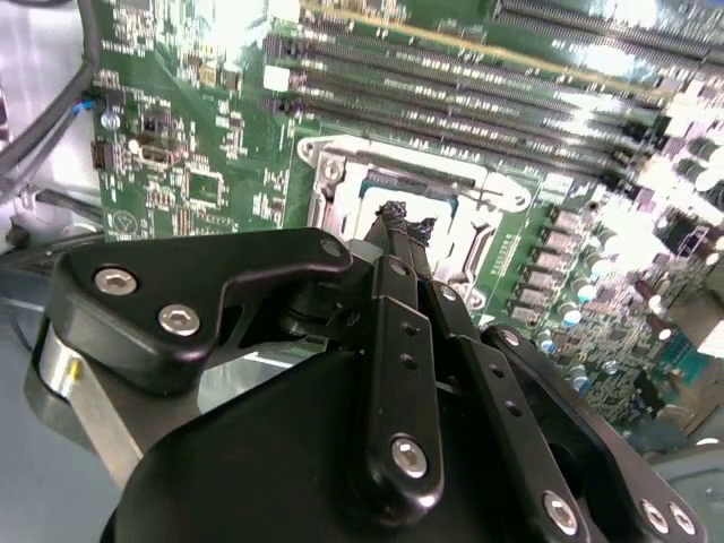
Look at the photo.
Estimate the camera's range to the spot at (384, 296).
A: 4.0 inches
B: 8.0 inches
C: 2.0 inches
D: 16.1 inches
A

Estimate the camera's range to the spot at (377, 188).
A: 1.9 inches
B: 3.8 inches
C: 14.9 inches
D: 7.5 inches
D

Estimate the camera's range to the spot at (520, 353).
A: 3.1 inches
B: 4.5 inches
B

